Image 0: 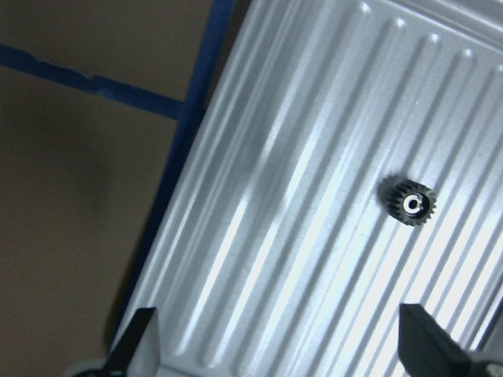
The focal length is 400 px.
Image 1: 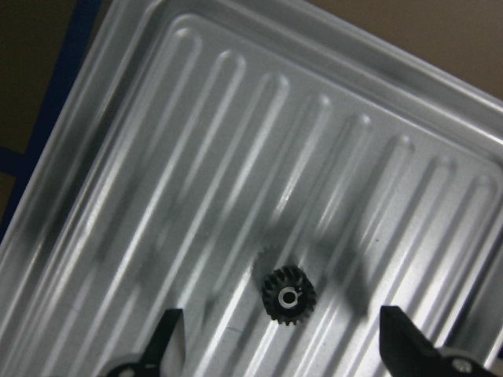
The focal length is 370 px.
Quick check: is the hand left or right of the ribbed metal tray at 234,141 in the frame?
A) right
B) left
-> A
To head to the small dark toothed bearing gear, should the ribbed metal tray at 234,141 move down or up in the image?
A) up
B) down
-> B
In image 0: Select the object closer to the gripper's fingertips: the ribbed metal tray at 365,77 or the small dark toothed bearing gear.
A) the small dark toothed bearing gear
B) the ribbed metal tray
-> A
